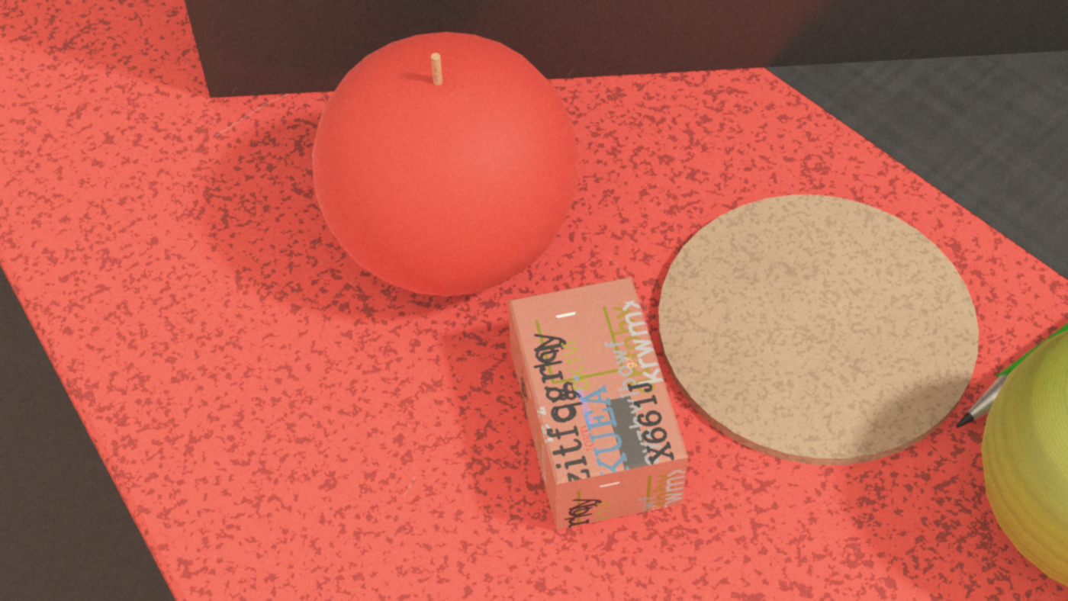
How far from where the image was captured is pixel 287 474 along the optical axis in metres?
0.468

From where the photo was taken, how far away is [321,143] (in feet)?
1.535

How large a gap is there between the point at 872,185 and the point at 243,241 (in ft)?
0.651

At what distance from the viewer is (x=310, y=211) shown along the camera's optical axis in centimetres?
52.1

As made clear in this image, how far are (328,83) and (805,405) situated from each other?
0.192 m

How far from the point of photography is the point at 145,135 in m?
0.540

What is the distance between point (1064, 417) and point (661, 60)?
0.653 feet

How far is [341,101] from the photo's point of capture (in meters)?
0.465

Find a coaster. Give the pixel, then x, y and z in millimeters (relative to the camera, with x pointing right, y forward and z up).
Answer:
(818, 329), at (84, 488, -9)

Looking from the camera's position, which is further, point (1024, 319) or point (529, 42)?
point (529, 42)

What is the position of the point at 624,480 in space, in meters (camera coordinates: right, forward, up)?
(0.024, 0.440, -0.048)

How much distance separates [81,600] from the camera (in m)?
1.143

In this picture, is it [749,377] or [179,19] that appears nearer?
[749,377]

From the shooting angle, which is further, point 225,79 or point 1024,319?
point 225,79

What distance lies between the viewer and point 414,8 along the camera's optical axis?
0.520m

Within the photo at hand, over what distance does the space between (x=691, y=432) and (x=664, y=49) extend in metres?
0.138

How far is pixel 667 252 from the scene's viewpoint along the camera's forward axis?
0.510 m

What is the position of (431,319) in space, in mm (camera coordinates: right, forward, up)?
(-31, 497, -6)
